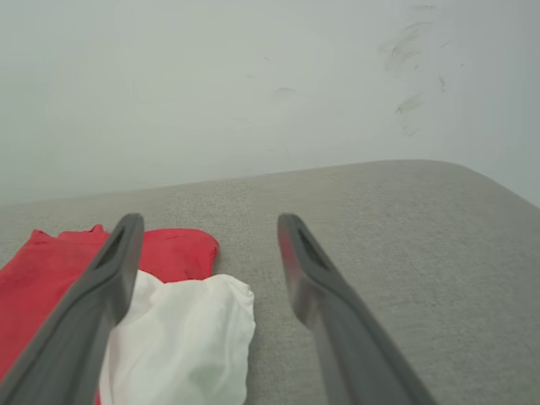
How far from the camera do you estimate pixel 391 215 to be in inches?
13.72

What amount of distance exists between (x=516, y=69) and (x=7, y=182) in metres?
0.89

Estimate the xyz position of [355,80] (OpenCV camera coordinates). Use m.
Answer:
(0.134, -0.195, 0.568)

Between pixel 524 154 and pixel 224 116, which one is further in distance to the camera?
pixel 524 154

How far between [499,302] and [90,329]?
0.27 metres

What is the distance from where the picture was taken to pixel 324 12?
510 millimetres

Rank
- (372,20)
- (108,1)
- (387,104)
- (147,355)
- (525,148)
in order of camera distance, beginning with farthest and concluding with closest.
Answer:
(525,148) > (387,104) > (372,20) > (108,1) > (147,355)

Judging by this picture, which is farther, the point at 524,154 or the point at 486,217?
the point at 524,154

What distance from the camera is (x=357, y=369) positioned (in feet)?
0.22

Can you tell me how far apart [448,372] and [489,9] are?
56.1cm

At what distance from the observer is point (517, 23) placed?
0.57 meters

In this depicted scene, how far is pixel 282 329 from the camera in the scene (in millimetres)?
225

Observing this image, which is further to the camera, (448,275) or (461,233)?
(461,233)

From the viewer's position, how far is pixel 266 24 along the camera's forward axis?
0.50 metres

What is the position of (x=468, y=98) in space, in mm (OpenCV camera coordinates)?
(325, -173, 617)

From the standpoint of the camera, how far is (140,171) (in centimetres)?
57.4

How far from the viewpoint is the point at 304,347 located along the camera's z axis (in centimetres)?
21.6

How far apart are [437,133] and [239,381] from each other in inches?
23.74

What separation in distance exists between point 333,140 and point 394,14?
0.668ft

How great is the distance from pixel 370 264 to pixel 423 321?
0.06 m

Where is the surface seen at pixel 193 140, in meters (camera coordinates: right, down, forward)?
(-0.132, -0.107, 0.567)

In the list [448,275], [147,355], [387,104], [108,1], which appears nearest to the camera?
[147,355]

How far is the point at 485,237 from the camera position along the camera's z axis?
12.61 inches
